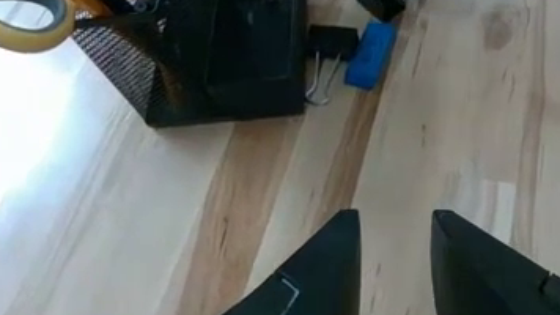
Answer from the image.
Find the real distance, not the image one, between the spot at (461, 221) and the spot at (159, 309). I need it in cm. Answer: 23.2 cm.
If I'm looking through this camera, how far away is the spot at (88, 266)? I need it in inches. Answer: 12.4 in.
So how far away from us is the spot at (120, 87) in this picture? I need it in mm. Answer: 316 mm.
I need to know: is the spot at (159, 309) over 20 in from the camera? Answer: No.
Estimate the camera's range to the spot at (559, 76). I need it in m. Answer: 0.293 m.
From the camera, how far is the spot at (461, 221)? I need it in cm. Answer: 9.2 cm.
